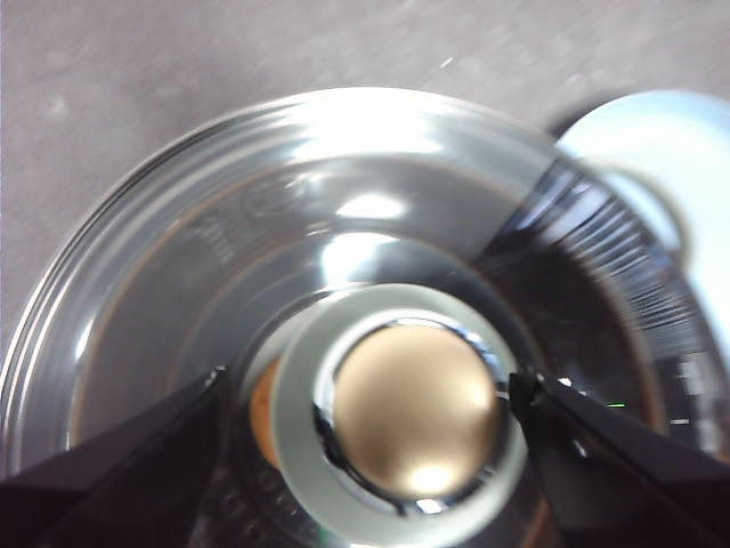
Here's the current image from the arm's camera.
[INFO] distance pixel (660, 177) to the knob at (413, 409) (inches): 12
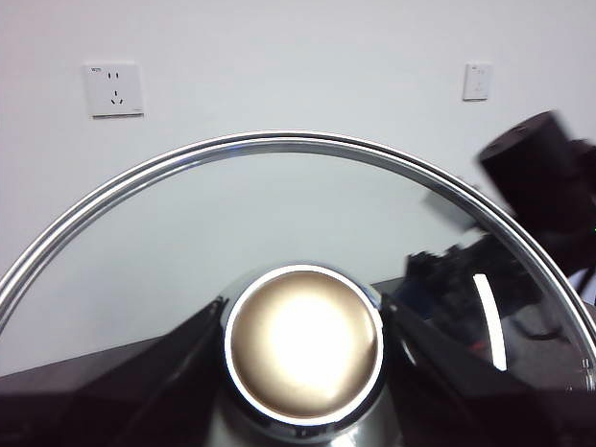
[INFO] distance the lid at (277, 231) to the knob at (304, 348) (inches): 34
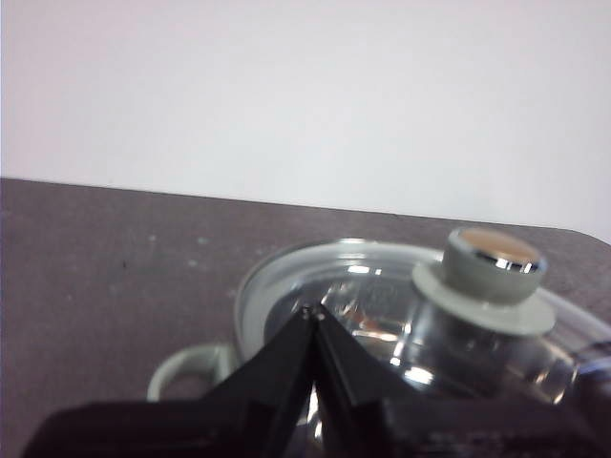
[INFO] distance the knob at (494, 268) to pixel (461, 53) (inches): 28
